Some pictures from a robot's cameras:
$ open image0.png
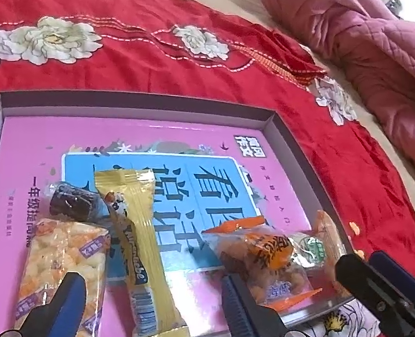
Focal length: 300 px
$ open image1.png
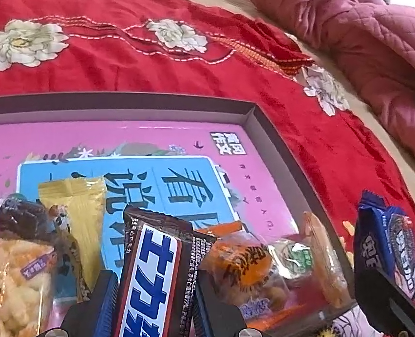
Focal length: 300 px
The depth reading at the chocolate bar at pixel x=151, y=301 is ten centimetres.
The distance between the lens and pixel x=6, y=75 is twenty-six centimetres.
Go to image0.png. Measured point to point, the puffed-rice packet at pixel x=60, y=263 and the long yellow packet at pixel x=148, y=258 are five centimetres apart.
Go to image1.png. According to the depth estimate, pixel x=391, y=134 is fifty-seven centimetres from the camera.
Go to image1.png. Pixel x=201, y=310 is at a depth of nine centimetres.
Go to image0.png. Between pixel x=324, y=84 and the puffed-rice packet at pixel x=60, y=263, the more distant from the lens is pixel x=324, y=84.
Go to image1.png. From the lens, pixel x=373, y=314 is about twelve centimetres away.
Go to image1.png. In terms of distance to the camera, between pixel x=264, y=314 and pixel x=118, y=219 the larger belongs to pixel x=118, y=219.
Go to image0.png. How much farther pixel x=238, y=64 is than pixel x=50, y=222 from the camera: thirty centimetres.
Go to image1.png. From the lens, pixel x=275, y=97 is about forty centimetres away.
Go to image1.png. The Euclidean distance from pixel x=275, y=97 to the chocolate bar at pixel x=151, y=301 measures thirty-five centimetres.
